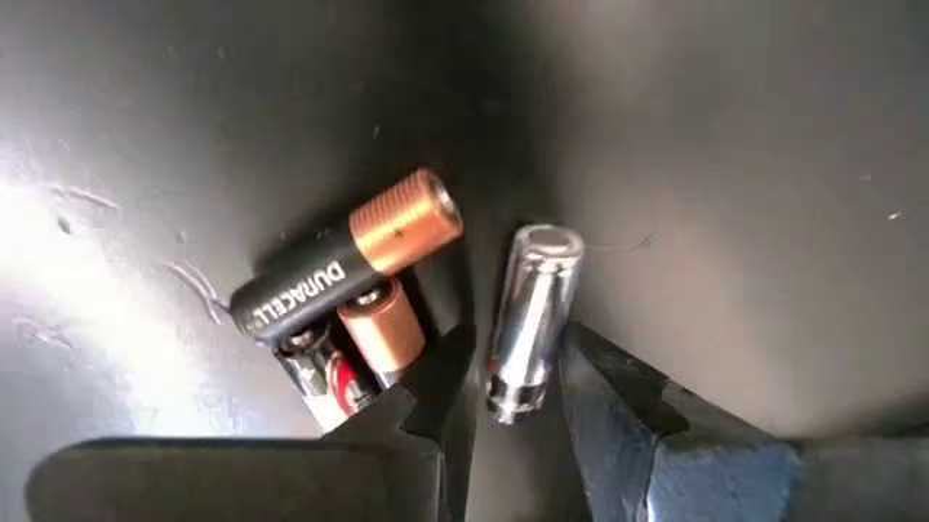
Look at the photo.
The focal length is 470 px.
If you flipped this picture across its vertical axis, on which side of the black-and-copper battery at (404,224) would the silvery-white battery at (546,254) be: left or right? left
To slide the black-and-copper battery at (404,224) toward the silvery-white battery at (546,254), which way do I push it, left or right, from the camera's view? right
